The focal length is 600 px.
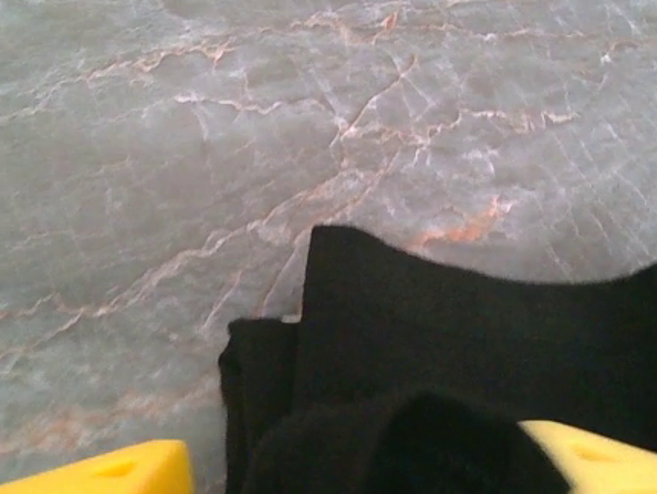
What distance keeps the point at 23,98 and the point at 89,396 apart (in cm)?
9.6

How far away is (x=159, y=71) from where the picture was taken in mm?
202

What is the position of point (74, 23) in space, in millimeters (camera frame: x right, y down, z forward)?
(-86, -75, 202)

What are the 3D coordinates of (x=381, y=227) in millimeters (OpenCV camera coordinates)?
(17, -7, 198)

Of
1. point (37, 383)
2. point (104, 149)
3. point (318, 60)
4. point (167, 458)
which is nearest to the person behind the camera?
point (167, 458)

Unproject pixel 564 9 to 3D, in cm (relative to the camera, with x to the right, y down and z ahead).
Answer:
(10.2, -10.2, 25.2)

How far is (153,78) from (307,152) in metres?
0.06

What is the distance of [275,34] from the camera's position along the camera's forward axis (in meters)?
0.22

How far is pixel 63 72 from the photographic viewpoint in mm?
194

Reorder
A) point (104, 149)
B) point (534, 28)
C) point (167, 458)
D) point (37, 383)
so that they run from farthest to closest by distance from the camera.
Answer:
point (534, 28) > point (104, 149) > point (37, 383) > point (167, 458)

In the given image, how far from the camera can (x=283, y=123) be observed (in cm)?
20.4

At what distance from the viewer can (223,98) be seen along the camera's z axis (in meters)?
0.20

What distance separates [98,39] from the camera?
202 millimetres

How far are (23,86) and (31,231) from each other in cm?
5.0

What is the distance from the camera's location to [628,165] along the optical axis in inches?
8.99

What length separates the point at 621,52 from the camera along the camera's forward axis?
250 mm

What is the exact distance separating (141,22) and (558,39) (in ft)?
0.54

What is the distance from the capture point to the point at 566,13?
0.826ft

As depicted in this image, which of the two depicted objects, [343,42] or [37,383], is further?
[343,42]

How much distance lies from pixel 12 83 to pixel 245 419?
0.13 metres

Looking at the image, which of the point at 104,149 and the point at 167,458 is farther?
the point at 104,149

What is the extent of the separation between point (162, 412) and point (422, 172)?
0.11 m
